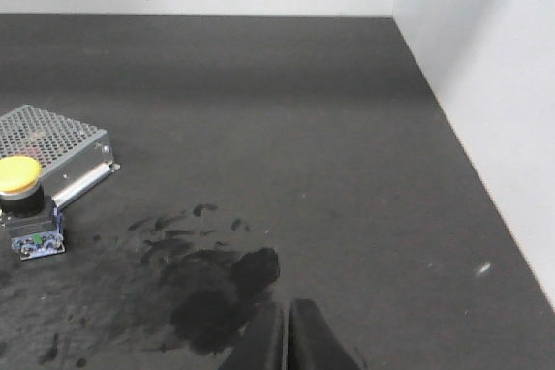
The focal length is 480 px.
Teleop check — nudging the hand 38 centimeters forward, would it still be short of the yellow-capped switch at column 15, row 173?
no

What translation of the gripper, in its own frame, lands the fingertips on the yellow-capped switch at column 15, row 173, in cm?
18.9 centimeters left, 2.3 centimeters down, 23.3 centimeters forward

